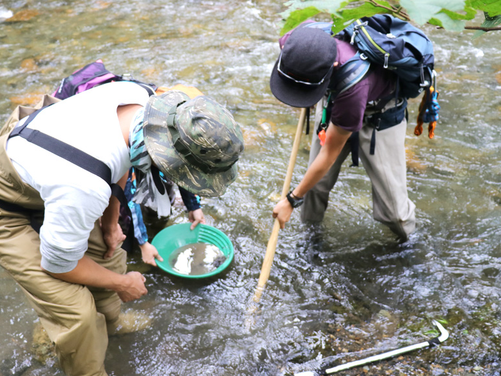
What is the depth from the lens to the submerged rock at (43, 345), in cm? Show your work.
Edge pixels: (34, 324), (54, 356)
Physical size across the line of sight: about 21.5 cm
Size in the image = sqrt((54 - 34)^2 + (356 - 324)^2) = 38 px
Focal length: about 440 px
Depth = focal length * physical size / size in the image = 440 * 21.5 / 38 = 248.9 cm
